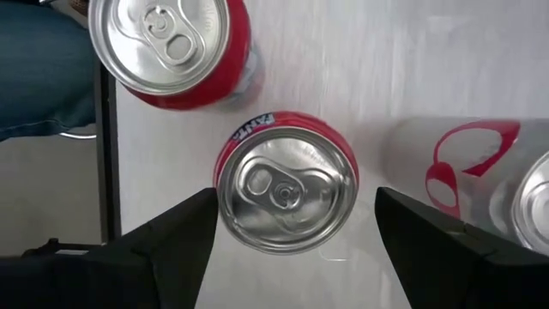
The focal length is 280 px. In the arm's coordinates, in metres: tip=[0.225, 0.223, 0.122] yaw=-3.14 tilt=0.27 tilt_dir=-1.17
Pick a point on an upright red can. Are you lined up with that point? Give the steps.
Upright red can: at (285, 190)
Spot straight below the gripper: (299, 202)
Offset right in the image ≈ -0.006 m
Offset up in the image ≈ 0.005 m
Image right, in the arm's axes = (cos(yaw), sin(yaw)) = (cos(-3.14), sin(-3.14)) = (-1.000, -0.002)
Image up, in the arm's axes = (-sin(yaw), cos(yaw)) = (0.002, -1.000)
Move = offset right × image right + offset up × image up = -0.006 × (-1.000, -0.002) + 0.005 × (0.002, -1.000) = (0.006, -0.005) m
New position = tip + move = (0.225, 0.223) + (0.006, -0.005) = (0.231, 0.218) m
Distance to move = √(0.006² + (-0.005)²) = 0.008 m
Lined up (within 0.02 m)? 0.008 < 0.02, so yes
